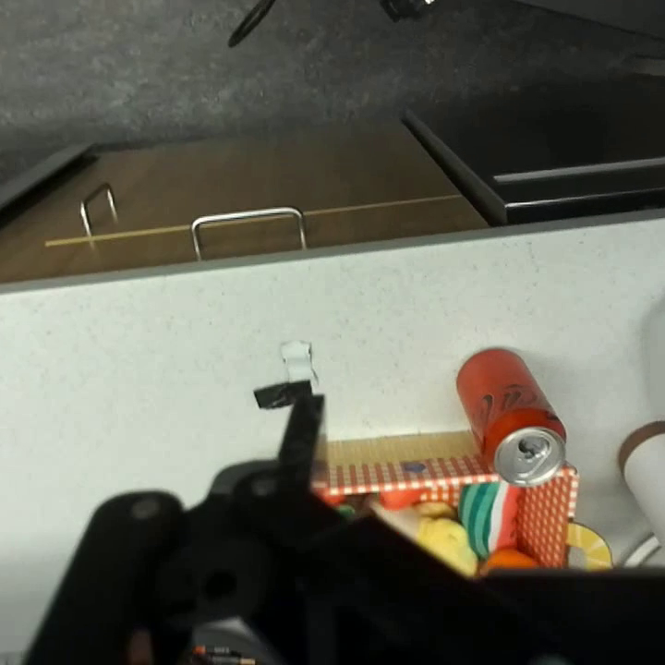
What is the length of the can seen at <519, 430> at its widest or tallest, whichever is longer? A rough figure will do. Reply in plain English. A ruler laid along the can seen at <519, 430> would read about 126 mm.
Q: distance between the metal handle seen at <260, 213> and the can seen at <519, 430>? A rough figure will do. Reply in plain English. The Euclidean distance from the metal handle seen at <260, 213> to the can seen at <519, 430> measures 342 mm.
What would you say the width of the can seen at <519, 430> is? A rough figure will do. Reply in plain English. The true width of the can seen at <519, 430> is 61 mm.
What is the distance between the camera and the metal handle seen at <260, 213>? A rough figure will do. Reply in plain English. The distance from the camera to the metal handle seen at <260, 213> comes out to 678 mm.
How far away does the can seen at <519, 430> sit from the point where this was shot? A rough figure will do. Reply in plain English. The image puts the can seen at <519, 430> at a depth of 499 mm.
